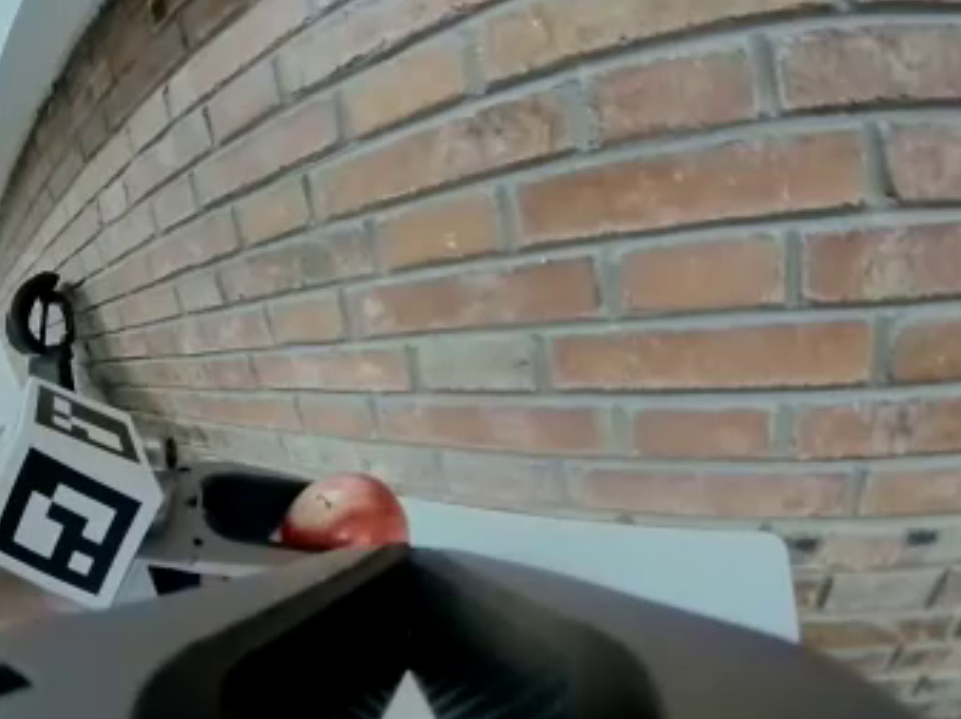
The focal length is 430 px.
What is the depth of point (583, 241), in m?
0.28
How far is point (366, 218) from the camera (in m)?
0.36
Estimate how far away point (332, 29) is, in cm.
30.2
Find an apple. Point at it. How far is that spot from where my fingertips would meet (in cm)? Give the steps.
Where the fingertips would meet: at (410, 544), depth ≈ 10.7 cm
Apple: at (346, 514), depth ≈ 23.8 cm
Ahead = object depth - fingertip depth = 23.8 - 10.7 = 13.1 cm
Right of the fingertips ≈ -4.5 cm
Down from the fingertips ≈ 4.8 cm
Distance = √(ahead² + right² + down²) = √(13.1² + (-4.5)² + 4.8²) = 14.7 cm
